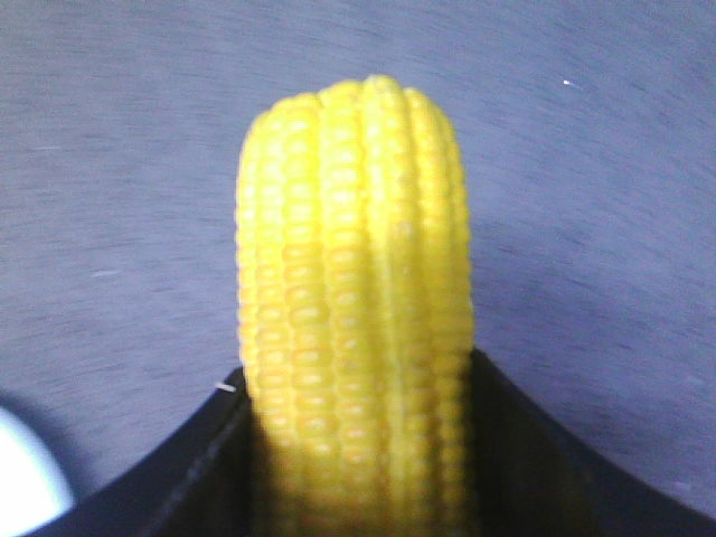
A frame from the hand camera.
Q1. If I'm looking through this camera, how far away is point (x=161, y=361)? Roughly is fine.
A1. 29 cm

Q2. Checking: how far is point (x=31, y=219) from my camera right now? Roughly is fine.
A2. 33 cm

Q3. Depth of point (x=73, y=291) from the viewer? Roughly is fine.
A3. 31 cm

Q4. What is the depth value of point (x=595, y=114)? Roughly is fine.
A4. 34 cm

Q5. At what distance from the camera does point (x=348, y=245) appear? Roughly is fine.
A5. 10 cm

